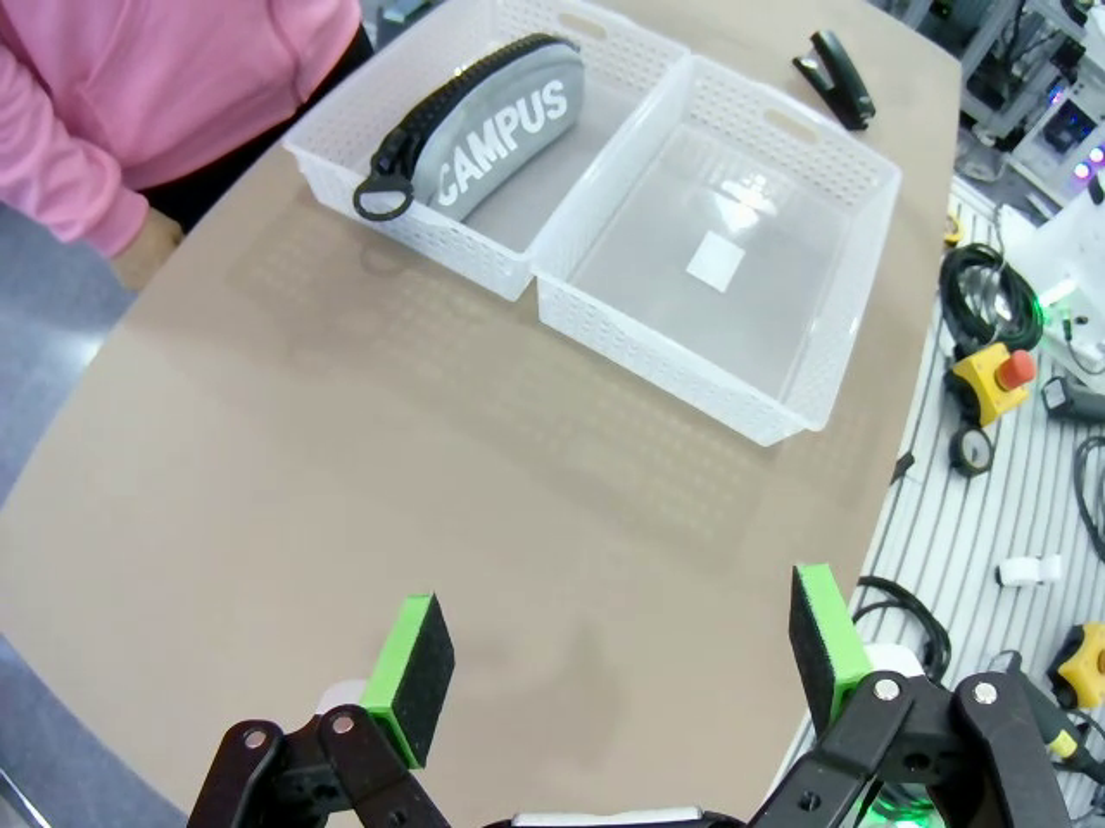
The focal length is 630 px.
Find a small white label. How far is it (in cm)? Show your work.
Position in the image: (715, 263)
Edge pixels: (698, 251), (734, 271)
Apparent size = sqrt((734 - 698)**2 + (271 - 251)**2) = 41 px
Real size ~ 3.4 cm
Distance = focal length * real size / apparent size = 630 * 3.4 / 41 = 52.2 cm
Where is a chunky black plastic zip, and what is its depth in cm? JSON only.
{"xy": [397, 156], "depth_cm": 39.5}
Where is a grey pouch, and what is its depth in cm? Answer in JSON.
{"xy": [467, 138], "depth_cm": 43.4}
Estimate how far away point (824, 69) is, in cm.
60.7
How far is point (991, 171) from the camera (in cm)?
193.2
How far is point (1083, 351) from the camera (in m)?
0.651
